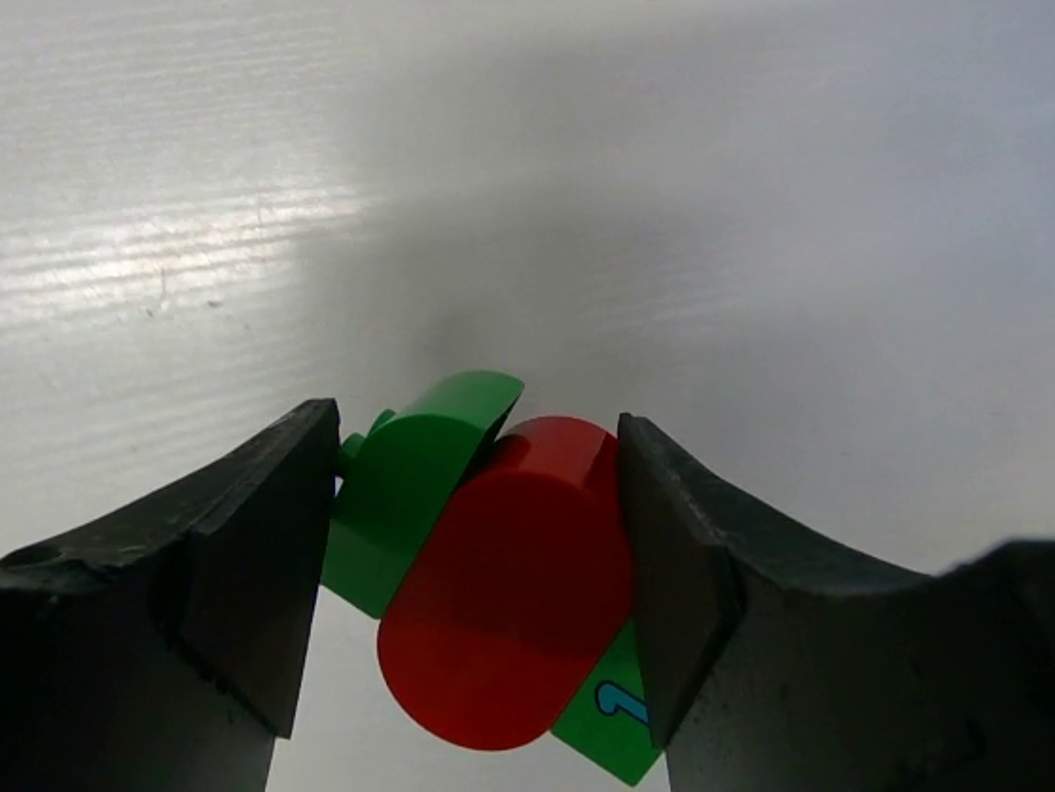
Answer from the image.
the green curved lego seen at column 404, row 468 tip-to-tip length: 5.0cm.
